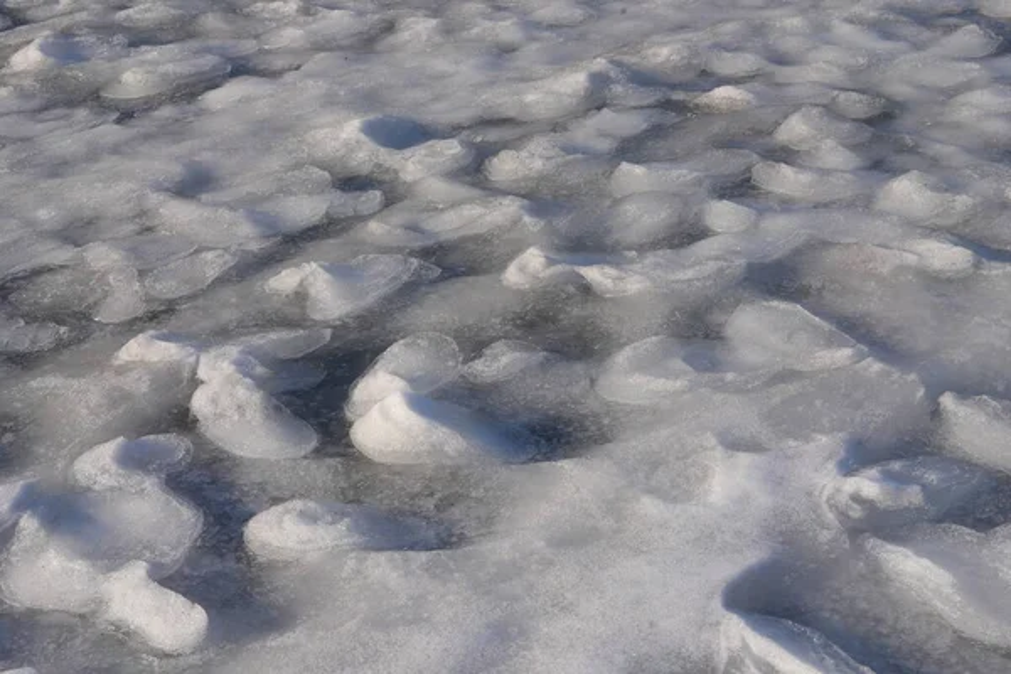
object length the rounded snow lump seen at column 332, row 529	0.33 m
